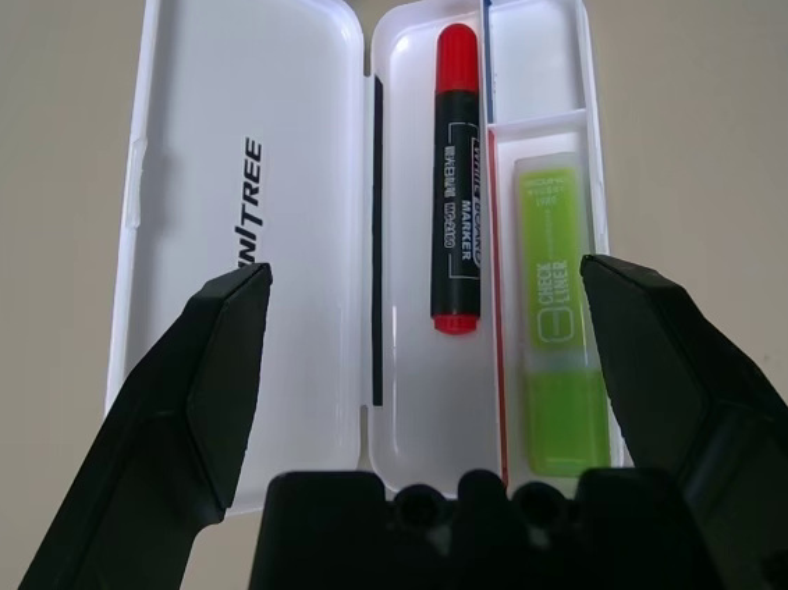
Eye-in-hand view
Side to side, the width of the red marker is about 17 millimetres.
The real-world distance between the lime-green highlighter and the thin red-and-blue pencil is approximately 21 millimetres.
From the lens, the red marker is about 202 millimetres away.
